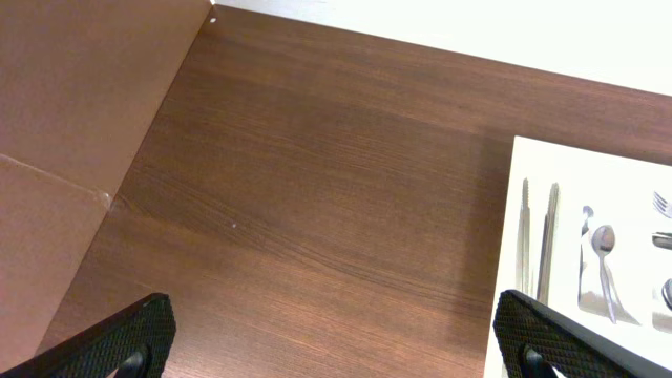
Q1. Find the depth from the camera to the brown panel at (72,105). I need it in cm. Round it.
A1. roughly 44 centimetres

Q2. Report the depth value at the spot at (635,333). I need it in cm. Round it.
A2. roughly 40 centimetres

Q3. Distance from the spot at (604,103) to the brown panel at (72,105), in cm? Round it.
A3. roughly 78 centimetres

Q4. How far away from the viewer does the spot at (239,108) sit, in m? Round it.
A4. roughly 0.58 metres

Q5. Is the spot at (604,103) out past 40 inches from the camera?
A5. no

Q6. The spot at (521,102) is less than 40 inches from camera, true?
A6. yes

